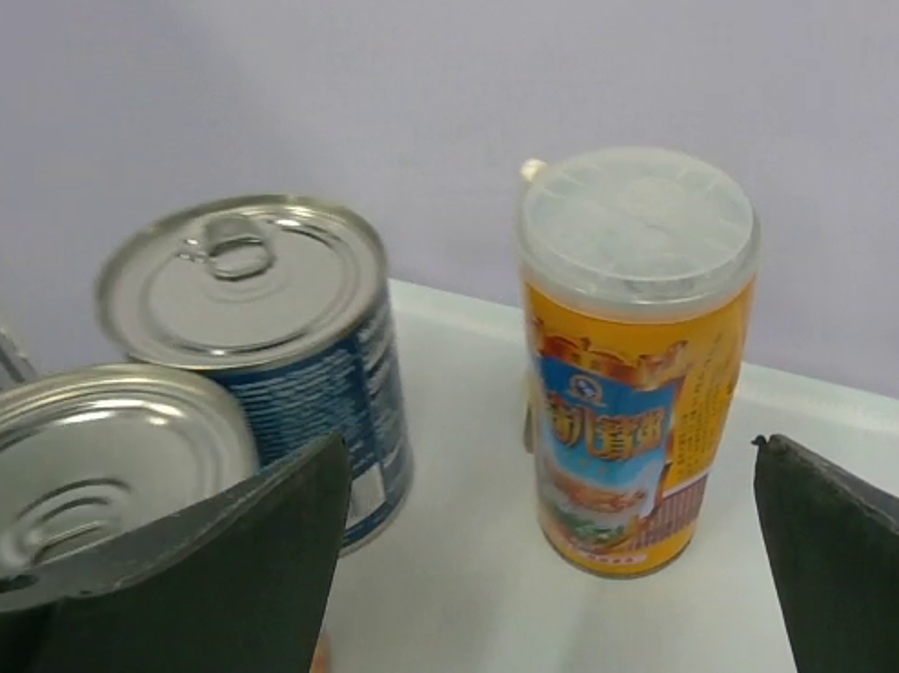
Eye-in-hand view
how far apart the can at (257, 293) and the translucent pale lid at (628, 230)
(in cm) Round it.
Roughly 12 cm
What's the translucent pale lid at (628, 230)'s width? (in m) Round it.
Roughly 0.06 m
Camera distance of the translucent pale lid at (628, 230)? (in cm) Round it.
Roughly 18 cm
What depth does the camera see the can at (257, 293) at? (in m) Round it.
Roughly 0.22 m
